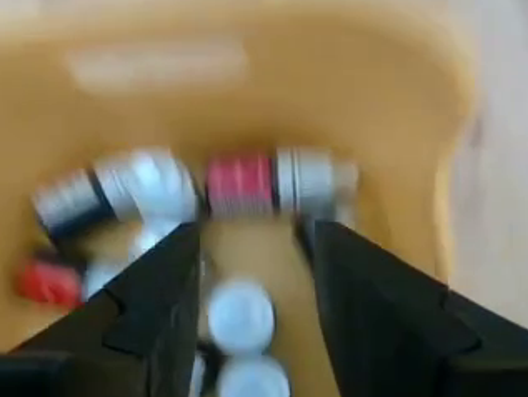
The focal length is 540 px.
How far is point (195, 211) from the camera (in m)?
0.170
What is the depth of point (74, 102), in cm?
16.0
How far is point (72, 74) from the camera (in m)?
0.148
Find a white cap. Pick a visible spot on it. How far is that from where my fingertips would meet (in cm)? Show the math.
Where the fingertips would meet: pixel (263, 248), depth ≈ 11.0 cm
White cap: pixel (254, 382), depth ≈ 12.6 cm
Ahead = object depth − fingertip depth = 12.6 − 11.0 = 1.6 cm
Right of the fingertips ≈ 0.0 cm
Down from the fingertips ≈ 3.5 cm
Straight-line distance = √(ahead² + right² + down²) = √(1.6² + 0.0² + 3.5²) = 3.8 cm
